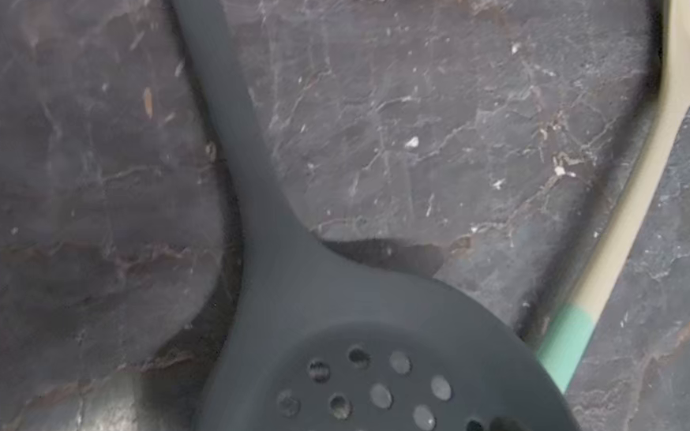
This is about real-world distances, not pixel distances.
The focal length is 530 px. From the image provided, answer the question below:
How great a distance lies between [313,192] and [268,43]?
0.044 m

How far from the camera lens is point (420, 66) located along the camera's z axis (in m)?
0.182

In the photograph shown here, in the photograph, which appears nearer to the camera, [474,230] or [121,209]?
[121,209]

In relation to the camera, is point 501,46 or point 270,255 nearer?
point 270,255

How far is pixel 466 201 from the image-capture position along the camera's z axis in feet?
0.647

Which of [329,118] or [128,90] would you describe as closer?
[128,90]

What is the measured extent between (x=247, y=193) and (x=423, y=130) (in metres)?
0.067

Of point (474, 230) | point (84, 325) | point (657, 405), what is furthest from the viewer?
point (657, 405)

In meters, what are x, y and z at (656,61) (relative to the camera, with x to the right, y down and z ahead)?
(0.130, -0.064, 0.255)

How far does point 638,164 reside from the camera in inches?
9.08

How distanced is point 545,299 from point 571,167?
0.160ft

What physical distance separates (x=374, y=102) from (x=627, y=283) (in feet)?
0.466

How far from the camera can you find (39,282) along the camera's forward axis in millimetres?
120

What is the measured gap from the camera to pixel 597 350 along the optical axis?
0.793 ft

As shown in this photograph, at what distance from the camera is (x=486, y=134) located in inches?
7.90

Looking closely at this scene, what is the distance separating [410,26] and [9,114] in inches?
4.96

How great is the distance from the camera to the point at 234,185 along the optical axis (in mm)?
147

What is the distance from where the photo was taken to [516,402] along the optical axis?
0.166 meters

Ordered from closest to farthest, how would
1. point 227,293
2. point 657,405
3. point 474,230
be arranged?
point 227,293, point 474,230, point 657,405

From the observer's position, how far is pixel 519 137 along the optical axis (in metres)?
0.210

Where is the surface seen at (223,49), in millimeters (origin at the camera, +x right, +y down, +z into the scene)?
(-34, -43, 139)

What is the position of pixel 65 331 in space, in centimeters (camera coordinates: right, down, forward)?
(-7.0, 2.7, 12.4)

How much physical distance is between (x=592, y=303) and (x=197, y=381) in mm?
143
